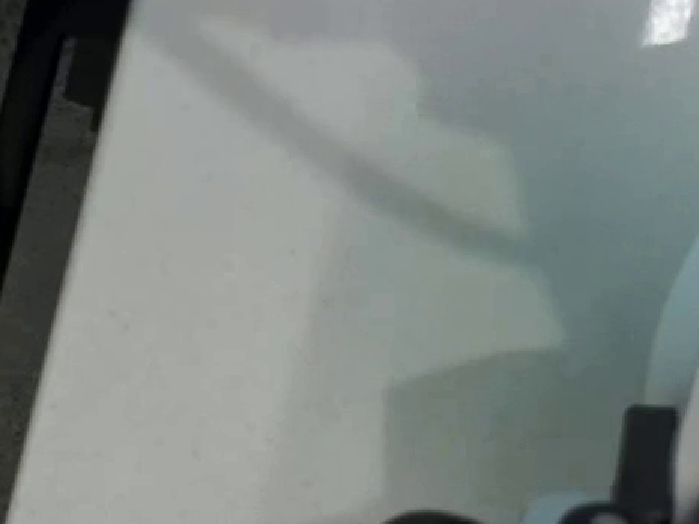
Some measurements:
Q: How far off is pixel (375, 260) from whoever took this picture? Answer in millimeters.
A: 196
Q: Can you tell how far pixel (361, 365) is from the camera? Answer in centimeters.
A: 19.7
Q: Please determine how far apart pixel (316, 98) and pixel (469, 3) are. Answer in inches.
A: 1.3
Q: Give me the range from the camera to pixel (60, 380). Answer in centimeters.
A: 18.9
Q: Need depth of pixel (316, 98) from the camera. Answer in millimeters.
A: 193
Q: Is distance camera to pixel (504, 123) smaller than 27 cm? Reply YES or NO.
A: YES
